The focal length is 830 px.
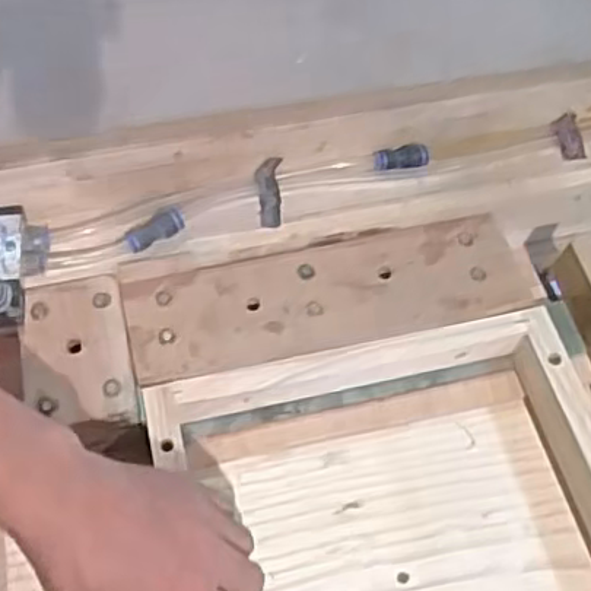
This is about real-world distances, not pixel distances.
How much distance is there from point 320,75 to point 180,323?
0.648 feet

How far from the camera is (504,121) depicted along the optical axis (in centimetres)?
62.0

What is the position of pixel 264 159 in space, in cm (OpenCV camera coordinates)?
(-2.3, -9.9, 59.3)

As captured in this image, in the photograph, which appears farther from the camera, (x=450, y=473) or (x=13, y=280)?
(x=450, y=473)

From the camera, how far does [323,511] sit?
0.58 m

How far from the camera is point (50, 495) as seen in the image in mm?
432

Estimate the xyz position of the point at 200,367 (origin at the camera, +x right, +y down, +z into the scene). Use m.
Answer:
(-0.064, 0.046, 0.562)

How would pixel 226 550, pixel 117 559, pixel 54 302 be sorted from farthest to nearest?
1. pixel 54 302
2. pixel 226 550
3. pixel 117 559

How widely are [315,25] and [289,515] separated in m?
0.34

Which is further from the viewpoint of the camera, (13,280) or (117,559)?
(13,280)

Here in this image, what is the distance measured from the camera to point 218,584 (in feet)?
1.53

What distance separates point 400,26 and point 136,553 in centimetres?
39.0

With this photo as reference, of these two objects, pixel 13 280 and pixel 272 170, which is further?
pixel 272 170

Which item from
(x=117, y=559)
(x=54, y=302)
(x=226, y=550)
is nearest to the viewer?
(x=117, y=559)

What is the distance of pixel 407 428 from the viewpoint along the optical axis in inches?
23.95

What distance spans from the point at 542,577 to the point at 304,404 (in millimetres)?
189

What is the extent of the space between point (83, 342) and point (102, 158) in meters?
0.12

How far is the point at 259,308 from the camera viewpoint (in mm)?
577

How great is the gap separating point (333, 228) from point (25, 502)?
0.941 feet

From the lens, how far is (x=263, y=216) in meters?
0.60

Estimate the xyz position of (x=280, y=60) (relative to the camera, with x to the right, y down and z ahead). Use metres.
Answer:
(-0.010, -0.164, 0.562)

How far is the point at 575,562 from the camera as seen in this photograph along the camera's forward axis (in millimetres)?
582

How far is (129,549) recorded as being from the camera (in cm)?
44.1
